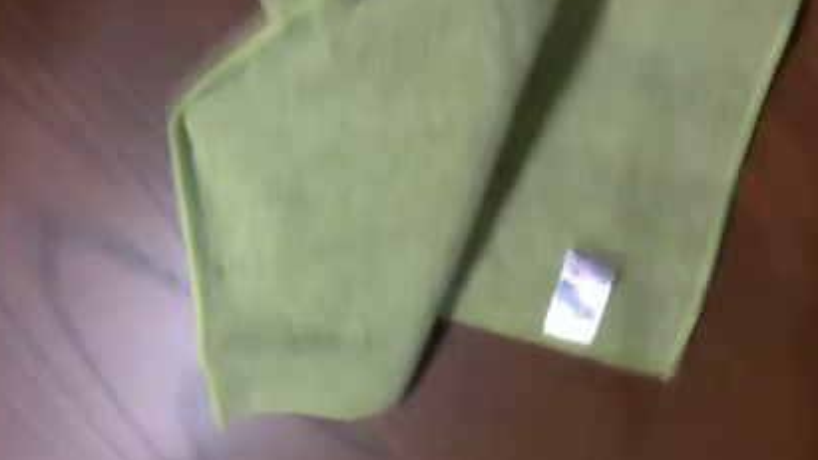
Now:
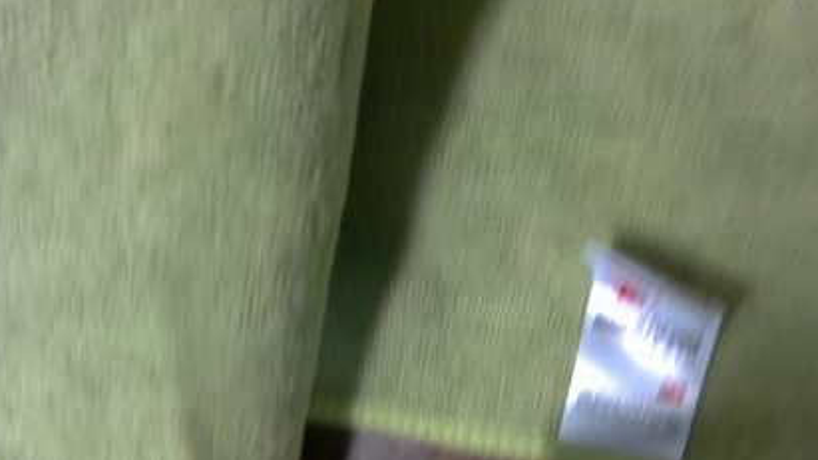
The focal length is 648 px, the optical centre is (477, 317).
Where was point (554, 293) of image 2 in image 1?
[547, 268]
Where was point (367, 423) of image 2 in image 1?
[458, 319]
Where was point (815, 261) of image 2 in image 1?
[650, 265]
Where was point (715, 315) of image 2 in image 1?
[611, 281]
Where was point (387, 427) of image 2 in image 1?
[467, 321]
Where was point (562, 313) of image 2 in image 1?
[550, 277]
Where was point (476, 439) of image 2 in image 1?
[507, 329]
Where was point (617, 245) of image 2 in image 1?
[576, 250]
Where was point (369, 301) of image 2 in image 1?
[467, 264]
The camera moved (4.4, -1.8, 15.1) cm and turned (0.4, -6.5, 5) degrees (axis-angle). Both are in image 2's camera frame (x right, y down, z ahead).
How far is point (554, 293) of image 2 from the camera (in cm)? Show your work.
Match in image 1: (547, 268)
Lens distortion: small
Corrected for the turn = (547, 268) rotated by (-0.4, 6.5, -5) degrees = (618, 262)
Shift in x = 618 - 554 = 64 px
Pixels from centre = 618 - 477 = 141 px
Depth = (focal length * move right - pixels from centre * move ahead) / shift = (648 * 4.4 - 141 * 15.1) / 64 = (2851.2 - 2129.1) / 64 = 722.1 / 64 = 11.3 cm
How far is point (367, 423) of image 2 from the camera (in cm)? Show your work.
Match in image 1: (458, 319)
Lens distortion: small
Corrected for the turn = (458, 319) rotated by (-0.4, 6.5, -5) degrees = (532, 322)
Shift in x = 532 - 367 = 165 px
Pixels from centre = 532 - 477 = 55 px
Depth = (focal length * move right - pixels from centre * move ahead) / shift = (648 * 4.4 - 55 * 15.1) / 165 = (2851.2 - 830.5) / 165 = 2020.7 / 165 = 12.2 cm
